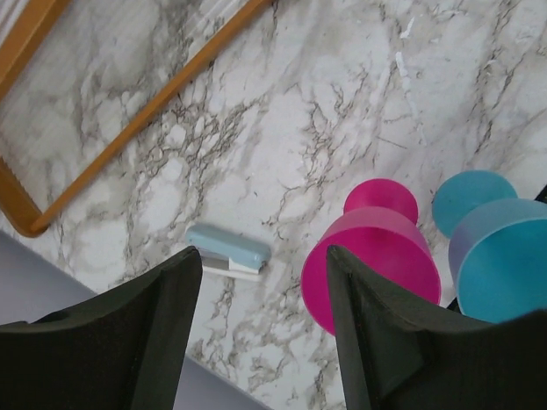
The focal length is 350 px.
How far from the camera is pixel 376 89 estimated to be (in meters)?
0.327

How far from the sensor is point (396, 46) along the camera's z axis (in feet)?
1.026

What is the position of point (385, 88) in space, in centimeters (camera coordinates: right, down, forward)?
(10.7, -11.1, 32.4)

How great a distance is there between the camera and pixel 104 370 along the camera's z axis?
0.215 feet

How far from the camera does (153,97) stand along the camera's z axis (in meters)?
0.408

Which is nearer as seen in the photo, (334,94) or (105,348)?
(105,348)

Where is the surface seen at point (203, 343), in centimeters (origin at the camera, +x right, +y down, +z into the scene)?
(-9.9, 19.6, 48.4)

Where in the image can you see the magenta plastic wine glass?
[395,251]

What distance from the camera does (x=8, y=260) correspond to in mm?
570

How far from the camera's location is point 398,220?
21.9 centimetres

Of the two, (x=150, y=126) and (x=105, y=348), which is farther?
(x=150, y=126)

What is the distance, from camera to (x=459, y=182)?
1.059ft

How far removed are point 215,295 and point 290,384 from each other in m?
0.156

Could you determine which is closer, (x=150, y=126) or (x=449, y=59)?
(x=449, y=59)

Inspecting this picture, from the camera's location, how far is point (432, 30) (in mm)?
300

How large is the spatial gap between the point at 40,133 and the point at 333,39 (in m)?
0.412

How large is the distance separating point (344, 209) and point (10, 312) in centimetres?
50.1

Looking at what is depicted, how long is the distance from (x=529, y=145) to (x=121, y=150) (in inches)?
17.52
